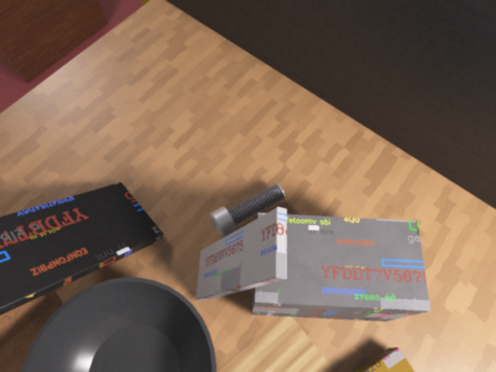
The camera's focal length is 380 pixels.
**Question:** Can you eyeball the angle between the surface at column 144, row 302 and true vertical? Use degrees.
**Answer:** 37

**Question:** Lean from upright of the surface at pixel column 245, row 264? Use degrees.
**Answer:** 27

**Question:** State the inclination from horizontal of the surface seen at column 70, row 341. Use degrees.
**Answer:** 54

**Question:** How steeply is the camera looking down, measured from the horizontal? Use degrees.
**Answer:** 66

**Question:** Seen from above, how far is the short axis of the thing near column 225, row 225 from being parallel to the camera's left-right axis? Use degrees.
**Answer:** 57

